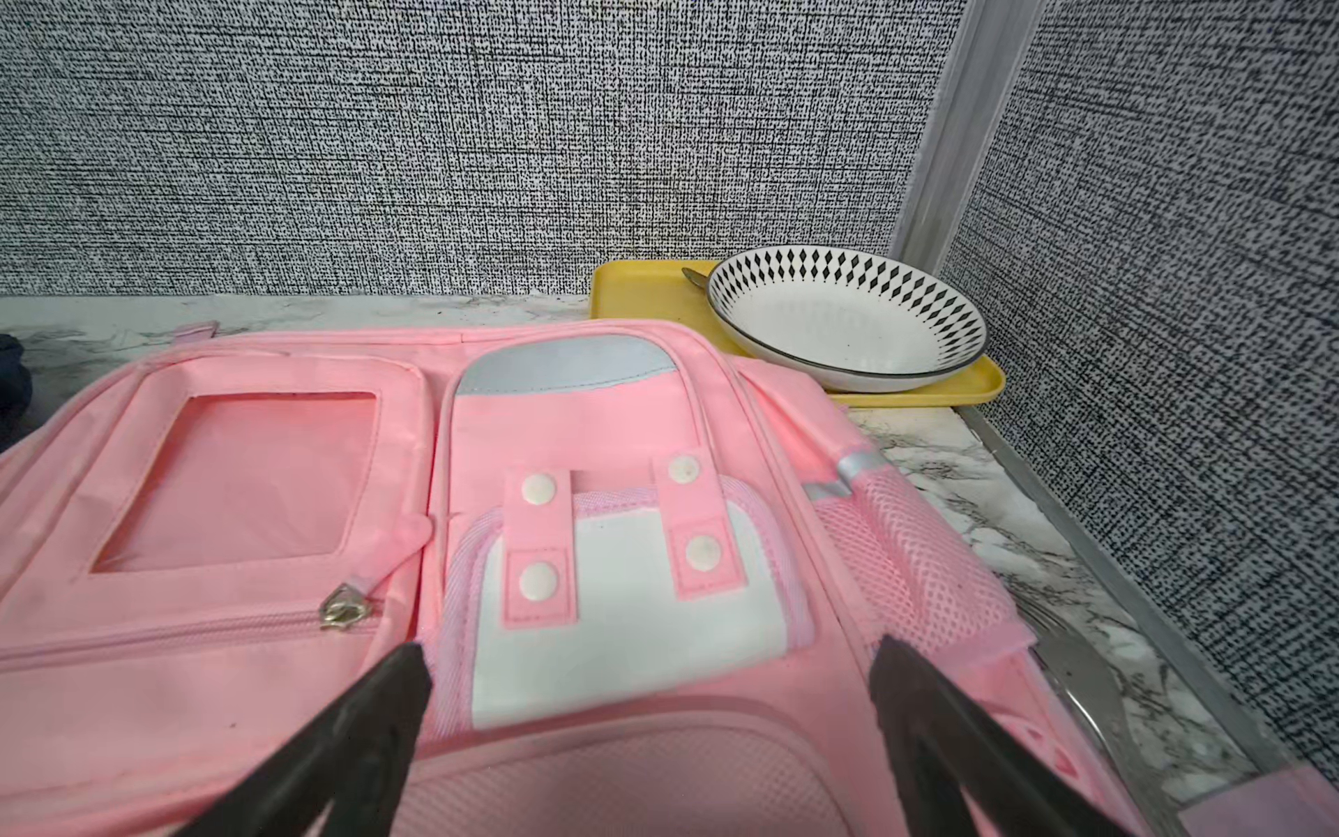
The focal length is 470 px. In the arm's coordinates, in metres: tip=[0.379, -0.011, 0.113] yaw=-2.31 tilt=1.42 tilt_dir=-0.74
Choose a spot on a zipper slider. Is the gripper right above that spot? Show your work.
Zipper slider: pixel (346, 605)
Going straight down, the gripper lands at: (657, 771)
Error right in the image ≈ -0.095 m
Error up in the image ≈ 0.034 m
Image right, in the arm's axes = (cos(yaw), sin(yaw)) = (cos(-2.31), sin(-2.31)) = (-0.674, -0.739)
Image up, in the arm's axes = (-sin(yaw), cos(yaw)) = (0.739, -0.674)
Move = error right × image right + error up × image up = -0.095 × (-0.674, -0.739) + 0.034 × (0.739, -0.674) = (0.089, 0.047) m
Goal = tip + move = (0.379, -0.011) + (0.089, 0.047) = (0.468, 0.036) m
Length of the move = √(0.089² + 0.047²) = 0.101 m
Lined up (within 0.02 m)? 0.101 ≥ 0.02, so no
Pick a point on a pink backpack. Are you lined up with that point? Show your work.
Pink backpack: pixel (597, 507)
Going straight down, the gripper lands at: (657, 771)
Error right in the image ≈ -0.023 m
Error up in the image ≈ 0.073 m
Image right, in the arm's axes = (cos(yaw), sin(yaw)) = (cos(-2.31), sin(-2.31)) = (-0.674, -0.739)
Image up, in the arm's axes = (-sin(yaw), cos(yaw)) = (0.739, -0.674)
Move = error right × image right + error up × image up = -0.023 × (-0.674, -0.739) + 0.073 × (0.739, -0.674) = (0.069, -0.032) m
Goal = tip + move = (0.379, -0.011) + (0.069, -0.032) = (0.448, -0.043) m
Length of the move = √(0.069² + (-0.032)²) = 0.076 m
Lined up (within 0.02 m)? 0.076 ≥ 0.02, so no
